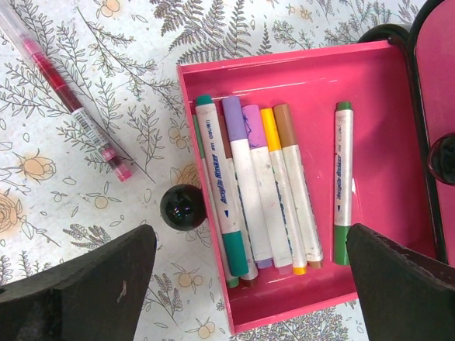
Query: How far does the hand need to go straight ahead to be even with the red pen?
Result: Looks like 129 mm.
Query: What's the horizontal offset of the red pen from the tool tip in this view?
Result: Close to 144 mm to the left.
